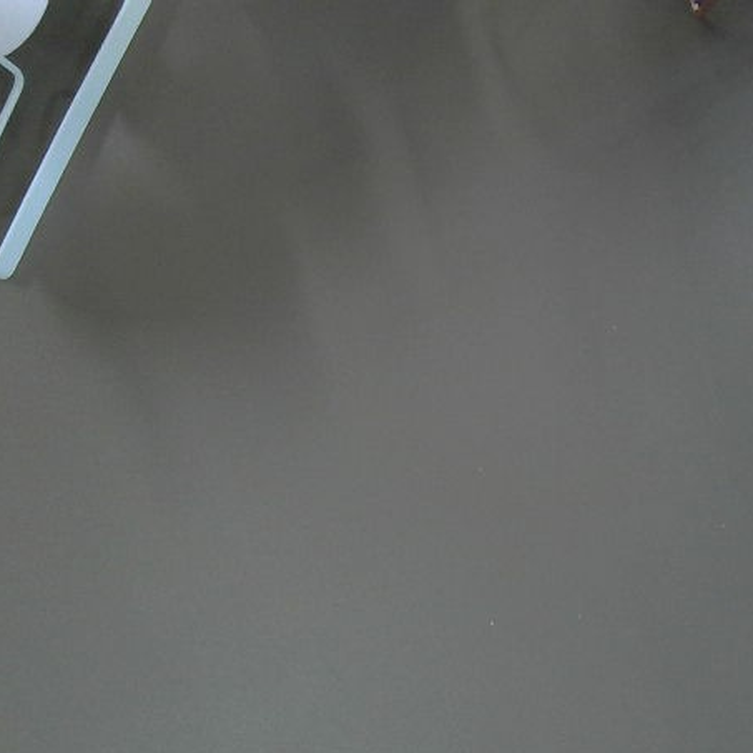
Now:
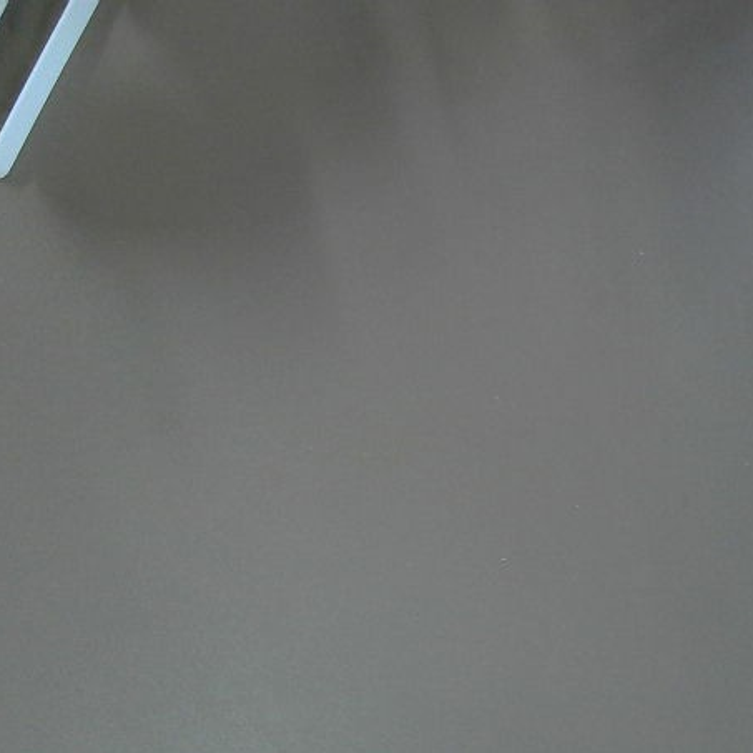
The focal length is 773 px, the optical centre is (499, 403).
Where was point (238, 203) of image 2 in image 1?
[229, 295]
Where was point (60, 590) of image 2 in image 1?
[71, 668]
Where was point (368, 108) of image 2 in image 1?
[348, 202]
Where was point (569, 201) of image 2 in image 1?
[542, 282]
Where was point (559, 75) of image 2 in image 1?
[528, 163]
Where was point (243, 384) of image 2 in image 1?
[239, 466]
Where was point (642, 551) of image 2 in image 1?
[626, 614]
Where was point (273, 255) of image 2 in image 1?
[263, 342]
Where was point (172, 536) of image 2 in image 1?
[175, 612]
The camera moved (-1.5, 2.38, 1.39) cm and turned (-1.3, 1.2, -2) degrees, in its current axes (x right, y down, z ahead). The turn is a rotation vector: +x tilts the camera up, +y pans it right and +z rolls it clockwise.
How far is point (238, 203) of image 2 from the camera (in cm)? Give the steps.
Match in image 1: (229, 295)
Lens distortion: small
Corrected for the turn = (229, 295) rotated by (1.3, -1.2, 2) degrees = (214, 266)
Parallax in y = 266 - 203 = 63 px
Pixels from centre = 266 - 403 = -137 px
Depth = (focal length × move down - pixels from centre × move ahead) / parallax = (773 × 2.38 - (-137) × 1.39) / 63 = (1839.74 - (-190.43)) / 63 = 2030.17 / 63 = 32.2 cm
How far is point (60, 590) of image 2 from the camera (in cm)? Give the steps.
Match in image 1: (71, 668)
Lens distortion: small
Corrected for the turn = (71, 668) rotated by (1.3, -1.2, 2) degrees = (44, 636)
Parallax in y = 636 - 590 = 46 px
Pixels from centre = 636 - 403 = 233 px
Depth = (focal length × move down - pixels from centre × move ahead) / parallax = (773 × 2.38 - 233 × 1.39) / 46 = (1839.74 - 323.87) / 46 = 1515.87 / 46 = 33.0 cm
